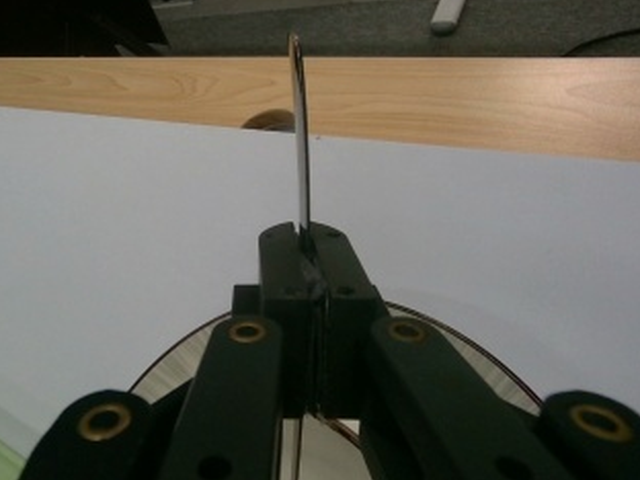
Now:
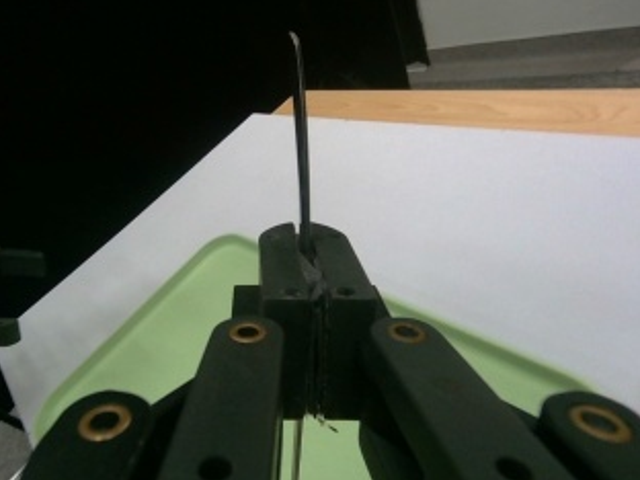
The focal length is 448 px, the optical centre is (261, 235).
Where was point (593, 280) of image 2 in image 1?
[111, 313]
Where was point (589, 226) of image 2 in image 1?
[128, 242]
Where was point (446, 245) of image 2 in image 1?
[2, 278]
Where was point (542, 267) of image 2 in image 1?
[74, 301]
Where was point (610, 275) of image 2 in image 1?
[124, 307]
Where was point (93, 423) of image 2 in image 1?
on the gripper
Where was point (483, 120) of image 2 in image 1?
[104, 97]
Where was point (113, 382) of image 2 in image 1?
out of view
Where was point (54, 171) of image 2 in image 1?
out of view
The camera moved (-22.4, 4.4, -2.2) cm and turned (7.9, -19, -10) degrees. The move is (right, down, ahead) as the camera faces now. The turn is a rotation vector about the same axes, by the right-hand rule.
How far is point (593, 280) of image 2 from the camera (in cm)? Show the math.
In image 1: (111, 313)
Lens distortion: small
Corrected for the turn = (111, 313) rotated by (-7.9, 19, 10) degrees = (246, 358)
Parallax in x = 246 - 593 = -347 px
Pixels from centre = 246 - 261 = -15 px
Depth = (focal length * move right - pixels from centre * move ahead) / parallax = (448 * (-22.4) - (-15) * (-2.2)) / (-347) = (-10035.2 - 33) / (-347) = -10068.2 / (-347) = 29.0 cm
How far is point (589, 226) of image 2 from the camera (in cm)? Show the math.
In image 1: (128, 242)
Lens distortion: small
Corrected for the turn = (128, 242) rotated by (-7.9, 19, 10) degrees = (275, 293)
Parallax in x = 275 - 589 = -314 px
Pixels from centre = 275 - 261 = 14 px
Depth = (focal length * move right - pixels from centre * move ahead) / parallax = (448 * (-22.4) - 14 * (-2.2)) / (-314) = (-10035.2 - (-30.8)) / (-314) = -10004.4 / (-314) = 31.9 cm
